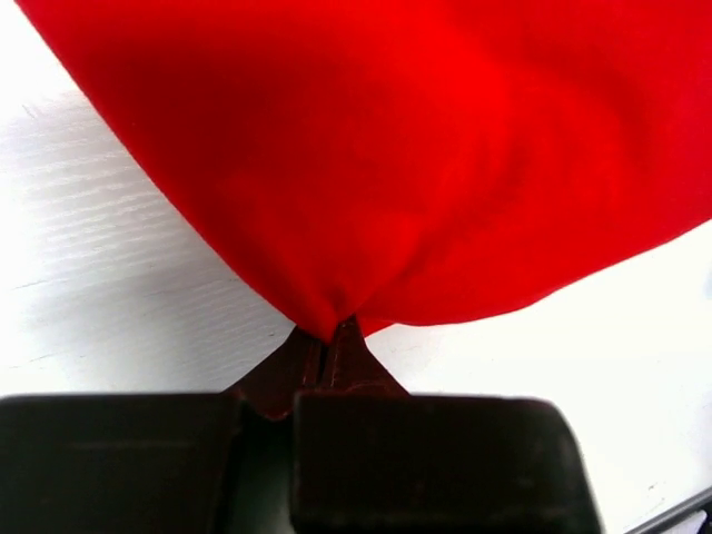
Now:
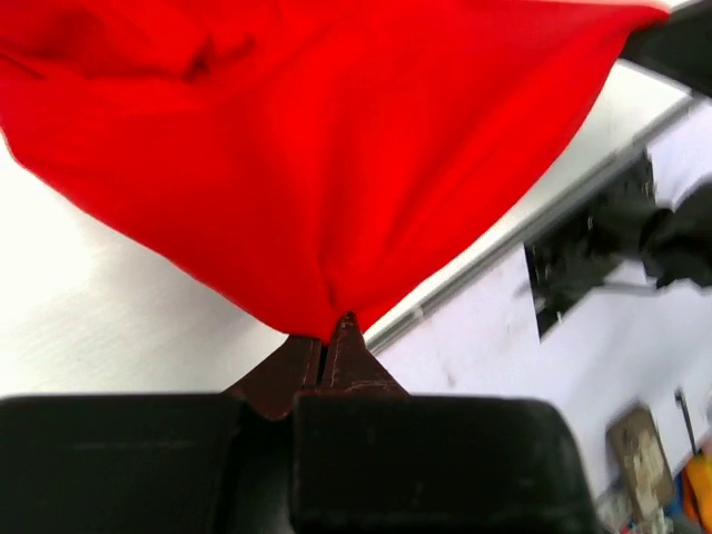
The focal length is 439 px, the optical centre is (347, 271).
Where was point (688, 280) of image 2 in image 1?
out of view
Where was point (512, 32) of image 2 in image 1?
out of view
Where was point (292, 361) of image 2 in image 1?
on the gripper
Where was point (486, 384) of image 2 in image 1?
out of view
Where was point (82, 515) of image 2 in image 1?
on the gripper
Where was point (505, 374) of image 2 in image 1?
out of view
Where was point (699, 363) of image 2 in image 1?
out of view
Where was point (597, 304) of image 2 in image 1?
out of view
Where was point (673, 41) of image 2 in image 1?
out of view
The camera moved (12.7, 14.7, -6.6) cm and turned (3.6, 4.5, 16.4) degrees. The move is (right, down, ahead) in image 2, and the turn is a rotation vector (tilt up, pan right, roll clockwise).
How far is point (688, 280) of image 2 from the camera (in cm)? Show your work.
Same point in image 1: out of view, so can't triangulate
Estimated depth ≈ 37.2 cm
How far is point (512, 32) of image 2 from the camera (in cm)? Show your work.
Same point in image 1: out of view, so can't triangulate
Estimated depth ≈ 22.4 cm
